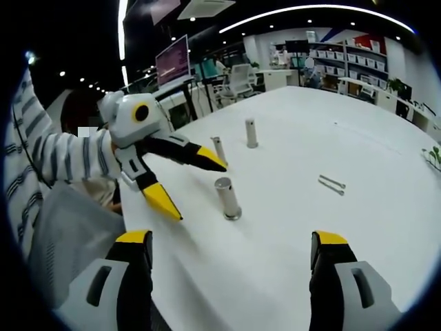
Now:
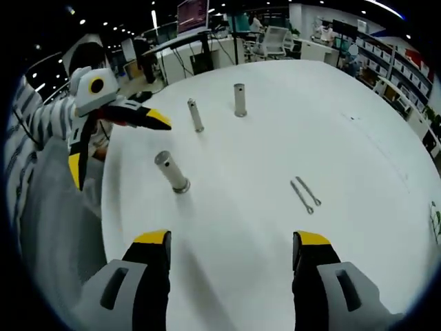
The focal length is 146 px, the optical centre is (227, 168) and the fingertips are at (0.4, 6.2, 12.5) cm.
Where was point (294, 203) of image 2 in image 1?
[327, 193]
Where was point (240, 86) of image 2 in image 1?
[251, 120]
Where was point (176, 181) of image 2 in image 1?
[233, 206]
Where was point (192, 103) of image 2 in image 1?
[218, 139]
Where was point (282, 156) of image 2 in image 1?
[302, 165]
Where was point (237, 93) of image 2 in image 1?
[248, 127]
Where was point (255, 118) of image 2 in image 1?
[267, 146]
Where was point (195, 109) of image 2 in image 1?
[220, 146]
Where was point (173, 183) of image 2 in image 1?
[229, 210]
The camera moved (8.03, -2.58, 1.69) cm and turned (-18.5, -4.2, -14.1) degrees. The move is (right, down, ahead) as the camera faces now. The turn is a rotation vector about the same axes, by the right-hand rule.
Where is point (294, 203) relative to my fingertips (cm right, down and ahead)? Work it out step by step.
Same point in image 1: (327, 193)
Lens distortion: too large to triangulate
Depth ≈ 16.9 cm
Right of the camera ≈ 8.5 cm
Down from the camera ≈ 4.5 cm
Offset = (right, down, depth) - fingertips = (8.5, 4.5, 16.9) - (0.4, 6.2, 12.5) = (8.1, -1.7, 4.4) cm
Between the fingers? no
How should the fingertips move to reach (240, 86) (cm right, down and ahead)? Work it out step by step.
Same point in image 1: (251, 120)
Lens distortion: significant, but it mostly cancels in the depth
With the camera's turn undone = (251, 120) rotated by (18.5, 4.2, 14.1) degrees = (287, 69)
Parallax in x = 287 - 240 = 47 px
Pixels from centre = 287 - 227 = 60 px
Depth = (focal length * move right - pixels from centre * move ahead) / parallax = (146 * 8.03 - 60 * 1.69) / 47 = (1172.38 - 101.4) / 47 = 1070.98 / 47 = 22.8 cm
Right of the camera ≈ 2.2 cm
Down from the camera ≈ -14.5 cm
Offset = (right, down, depth) - fingertips = (2.2, -14.5, 22.8) - (0.4, 6.2, 12.5) = (1.8, -20.7, 10.3) cm
Between the fingers? no
